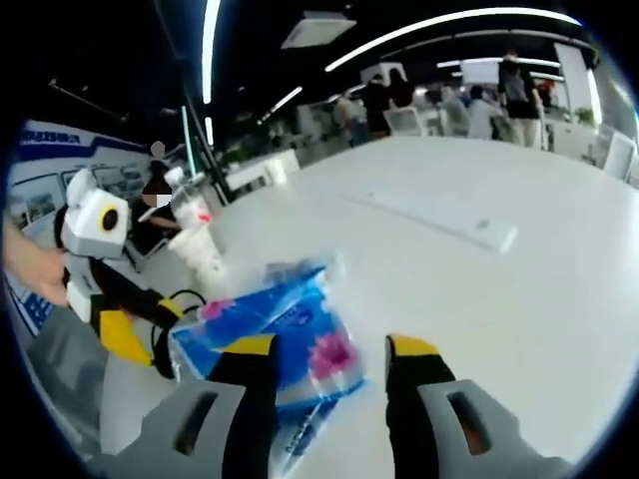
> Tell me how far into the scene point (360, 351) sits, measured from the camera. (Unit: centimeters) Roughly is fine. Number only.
14
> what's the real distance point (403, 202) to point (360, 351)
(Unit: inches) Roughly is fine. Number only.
9
